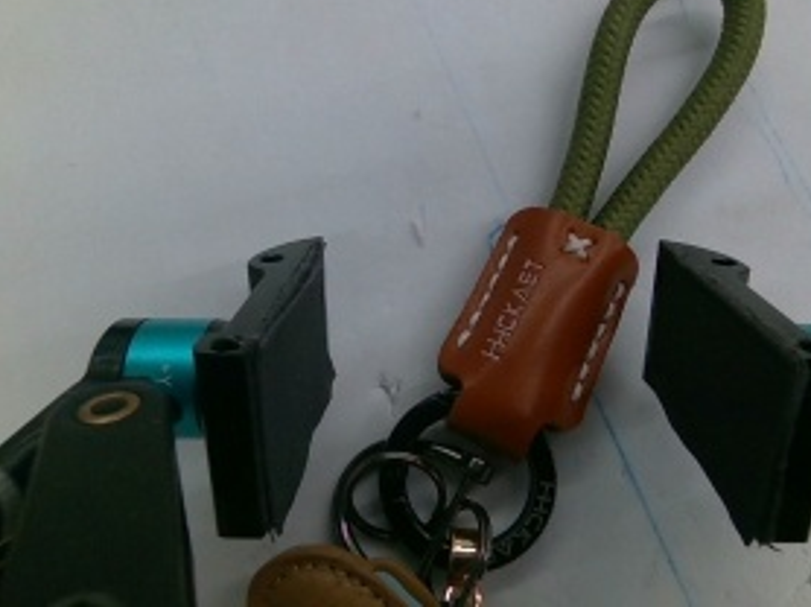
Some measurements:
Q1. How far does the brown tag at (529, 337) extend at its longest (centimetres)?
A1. 4

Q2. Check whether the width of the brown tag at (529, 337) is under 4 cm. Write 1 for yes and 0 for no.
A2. 1

